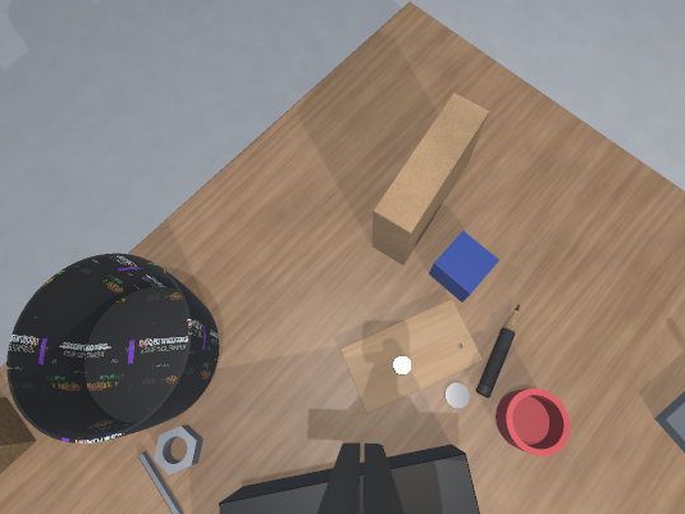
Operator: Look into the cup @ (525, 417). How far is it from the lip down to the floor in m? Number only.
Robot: 0.03
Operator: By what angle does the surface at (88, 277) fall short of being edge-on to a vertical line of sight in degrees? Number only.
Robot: 3
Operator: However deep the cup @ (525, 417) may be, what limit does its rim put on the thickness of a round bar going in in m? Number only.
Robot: 0.04
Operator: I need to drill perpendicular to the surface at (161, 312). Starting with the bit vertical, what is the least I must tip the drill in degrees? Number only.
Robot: 0
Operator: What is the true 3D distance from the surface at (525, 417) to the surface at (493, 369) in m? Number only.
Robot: 0.05
